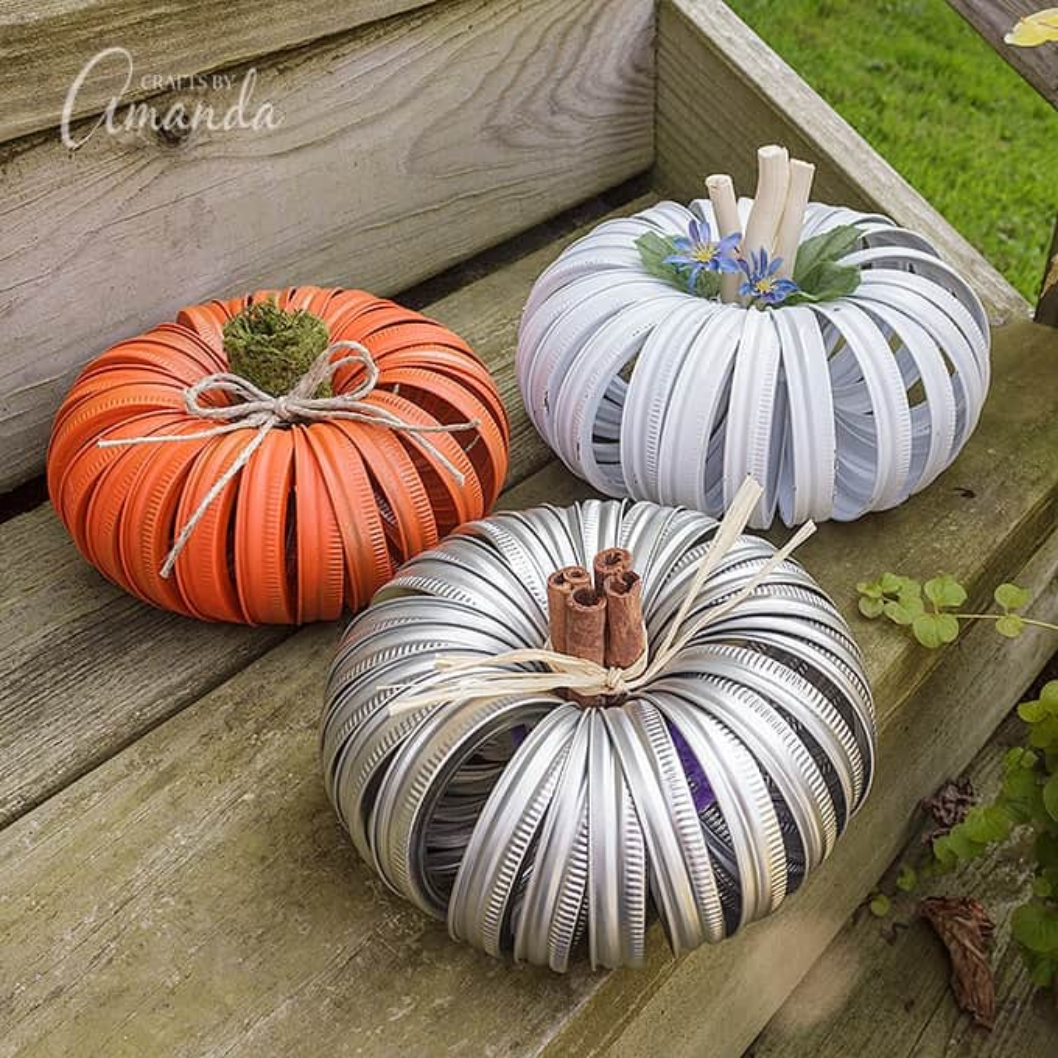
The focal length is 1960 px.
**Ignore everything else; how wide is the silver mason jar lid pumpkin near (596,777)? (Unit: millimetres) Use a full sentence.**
The physical width of the silver mason jar lid pumpkin near (596,777) comes out to 168 millimetres.

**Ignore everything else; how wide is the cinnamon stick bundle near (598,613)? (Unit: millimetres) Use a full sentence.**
The physical width of the cinnamon stick bundle near (598,613) comes out to 28 millimetres.

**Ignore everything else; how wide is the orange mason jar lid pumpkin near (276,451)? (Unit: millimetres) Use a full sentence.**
The physical width of the orange mason jar lid pumpkin near (276,451) comes out to 164 millimetres.

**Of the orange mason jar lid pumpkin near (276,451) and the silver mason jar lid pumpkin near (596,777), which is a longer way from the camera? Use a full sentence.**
Out of the orange mason jar lid pumpkin near (276,451) and the silver mason jar lid pumpkin near (596,777), the one further from the camera is the orange mason jar lid pumpkin.

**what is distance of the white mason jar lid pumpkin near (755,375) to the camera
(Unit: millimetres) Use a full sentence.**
The range from the camera to the white mason jar lid pumpkin near (755,375) is 702 millimetres.

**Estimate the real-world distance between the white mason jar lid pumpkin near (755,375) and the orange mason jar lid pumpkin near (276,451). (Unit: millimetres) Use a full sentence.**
The real-world distance between the white mason jar lid pumpkin near (755,375) and the orange mason jar lid pumpkin near (276,451) is approximately 173 millimetres.

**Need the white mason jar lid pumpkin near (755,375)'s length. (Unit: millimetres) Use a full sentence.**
The actual length of the white mason jar lid pumpkin near (755,375) is close to 174 millimetres.

